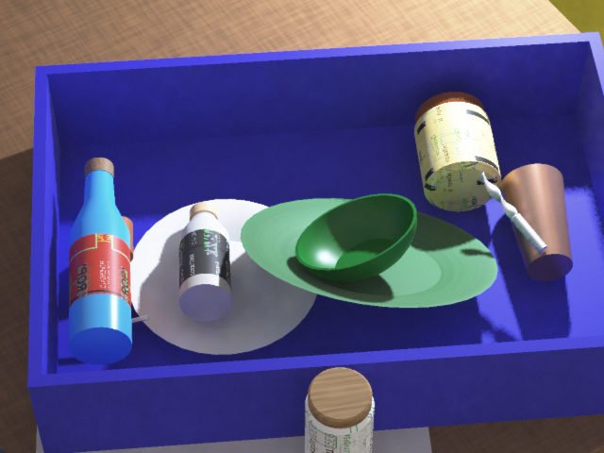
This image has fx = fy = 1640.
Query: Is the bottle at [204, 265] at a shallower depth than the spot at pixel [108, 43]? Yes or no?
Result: Yes
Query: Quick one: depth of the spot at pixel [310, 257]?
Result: 1.62m
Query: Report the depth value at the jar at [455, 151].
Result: 1.70m
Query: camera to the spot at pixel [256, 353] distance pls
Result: 1.64m
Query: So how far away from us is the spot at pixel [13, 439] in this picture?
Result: 1.58m
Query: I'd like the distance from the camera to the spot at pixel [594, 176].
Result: 1.77m
